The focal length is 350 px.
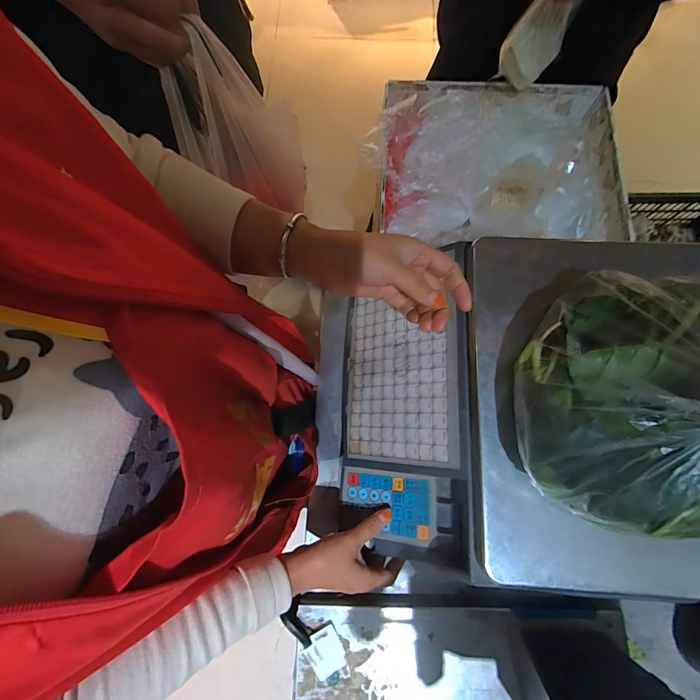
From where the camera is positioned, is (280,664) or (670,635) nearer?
(670,635)

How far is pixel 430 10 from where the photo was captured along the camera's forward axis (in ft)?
6.444

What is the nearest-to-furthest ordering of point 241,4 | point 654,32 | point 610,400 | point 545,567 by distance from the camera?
1. point 610,400
2. point 545,567
3. point 241,4
4. point 654,32

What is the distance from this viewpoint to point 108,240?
156mm

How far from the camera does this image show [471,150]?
1.952ft

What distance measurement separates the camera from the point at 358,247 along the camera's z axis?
263mm

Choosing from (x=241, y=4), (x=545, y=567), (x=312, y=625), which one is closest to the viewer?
(x=545, y=567)

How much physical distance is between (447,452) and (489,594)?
239 mm

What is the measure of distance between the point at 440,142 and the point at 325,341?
0.400 m

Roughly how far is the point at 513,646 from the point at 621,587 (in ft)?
0.650

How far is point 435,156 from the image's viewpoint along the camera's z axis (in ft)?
2.007

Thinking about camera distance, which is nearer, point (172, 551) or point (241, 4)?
point (172, 551)

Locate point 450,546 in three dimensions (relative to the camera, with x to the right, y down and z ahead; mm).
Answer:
(108, 211, 371)

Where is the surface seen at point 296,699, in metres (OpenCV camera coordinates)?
(-0.064, 0.424, 0.419)

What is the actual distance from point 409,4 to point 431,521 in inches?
104.90

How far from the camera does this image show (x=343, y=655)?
0.425 meters

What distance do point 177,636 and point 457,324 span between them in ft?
1.234

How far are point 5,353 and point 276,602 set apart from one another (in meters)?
0.315

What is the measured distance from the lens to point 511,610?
42.9 centimetres

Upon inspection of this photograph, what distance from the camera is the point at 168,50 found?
326 mm

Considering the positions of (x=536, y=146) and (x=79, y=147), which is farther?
(x=536, y=146)

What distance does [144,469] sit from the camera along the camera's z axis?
0.182 meters

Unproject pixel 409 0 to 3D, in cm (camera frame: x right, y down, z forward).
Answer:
(33.5, -196.9, 195.0)
